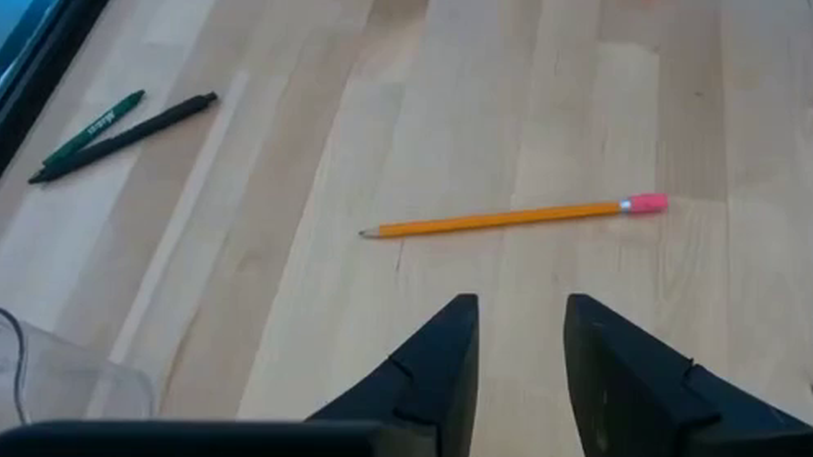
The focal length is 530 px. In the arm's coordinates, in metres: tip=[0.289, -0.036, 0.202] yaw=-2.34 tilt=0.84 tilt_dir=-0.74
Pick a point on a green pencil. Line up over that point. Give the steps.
Green pencil: at (128, 104)
Where the gripper would land: (510, 443)
Offset right in the picture ≈ -0.292 m
Offset up in the picture ≈ 0.249 m
Picture right, in the arm's axes = (cos(yaw), sin(yaw)) = (cos(-2.34), sin(-2.34)) = (-0.696, -0.718)
Picture up, in the arm's axes = (-sin(yaw), cos(yaw)) = (0.718, -0.696)
Move = offset right × picture right + offset up × picture up = -0.292 × (-0.696, -0.718) + 0.249 × (0.718, -0.696) = (0.382, 0.036) m
Goal = tip + move = (0.289, -0.036) + (0.382, 0.036) = (0.671, 0.000) m
Distance to move = √(0.382² + 0.036²) = 0.384 m
Lined up before the move (within 0.02 m)? 0.384 ≥ 0.02, so no
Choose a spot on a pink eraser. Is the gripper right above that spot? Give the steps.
Pink eraser: at (651, 202)
Where the gripper would land: (510, 443)
Offset right in the picture ≈ 0.098 m
Offset up in the picture ≈ 0.145 m
Picture right, in the arm's axes = (cos(yaw), sin(yaw)) = (cos(-2.34), sin(-2.34)) = (-0.696, -0.718)
Picture up, in the arm's axes = (-sin(yaw), cos(yaw)) = (0.718, -0.696)
Move = offset right × picture right + offset up × picture up = 0.098 × (-0.696, -0.718) + 0.145 × (0.718, -0.696) = (0.036, -0.171) m
Goal = tip + move = (0.289, -0.036) + (0.036, -0.171) = (0.325, -0.207) m
Distance to move = √(0.036² + (-0.171)²) = 0.175 m
Lined up (within 0.02 m)? 0.175 ≥ 0.02, so no
